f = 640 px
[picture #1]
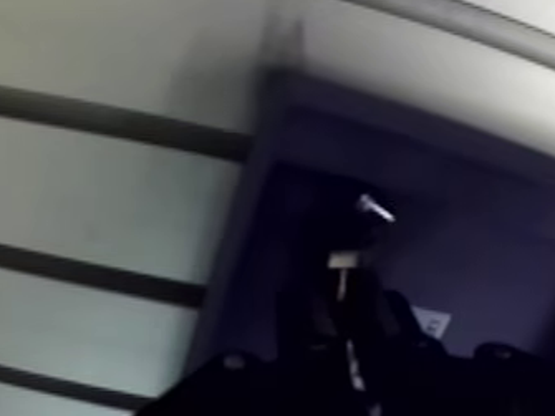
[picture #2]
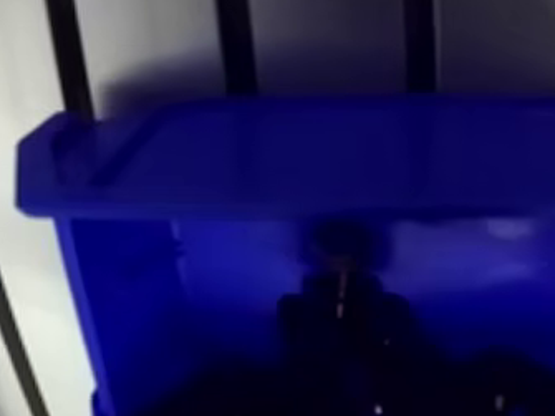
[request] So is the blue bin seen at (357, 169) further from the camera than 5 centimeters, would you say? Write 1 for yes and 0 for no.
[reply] 1
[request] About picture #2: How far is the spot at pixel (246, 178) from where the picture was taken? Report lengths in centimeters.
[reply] ~12.2 centimeters
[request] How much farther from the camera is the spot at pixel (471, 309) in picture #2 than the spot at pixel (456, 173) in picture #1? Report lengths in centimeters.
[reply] 5.0 centimeters
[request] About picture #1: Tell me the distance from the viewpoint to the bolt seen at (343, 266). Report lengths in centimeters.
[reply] ~16.9 centimeters
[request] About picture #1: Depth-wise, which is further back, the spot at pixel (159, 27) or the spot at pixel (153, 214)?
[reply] The spot at pixel (153, 214)
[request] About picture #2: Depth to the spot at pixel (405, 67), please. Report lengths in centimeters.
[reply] ~17.0 centimeters
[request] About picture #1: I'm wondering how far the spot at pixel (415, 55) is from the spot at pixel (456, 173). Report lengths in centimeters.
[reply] ~3.6 centimeters
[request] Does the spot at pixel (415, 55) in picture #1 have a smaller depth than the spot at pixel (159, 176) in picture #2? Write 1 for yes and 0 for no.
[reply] 0
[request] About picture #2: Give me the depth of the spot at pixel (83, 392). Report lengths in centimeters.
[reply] ~23.2 centimeters
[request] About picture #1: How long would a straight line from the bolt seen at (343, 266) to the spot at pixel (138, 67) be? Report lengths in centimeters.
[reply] ~7.5 centimeters
